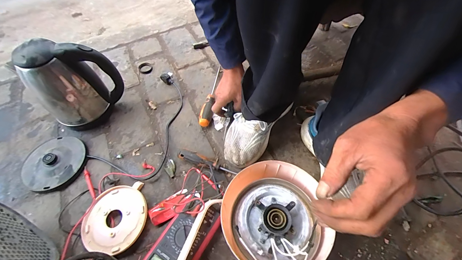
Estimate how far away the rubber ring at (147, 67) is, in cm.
74.5
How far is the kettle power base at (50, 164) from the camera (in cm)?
54.3
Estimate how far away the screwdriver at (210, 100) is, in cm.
64.7
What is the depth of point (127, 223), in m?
0.456
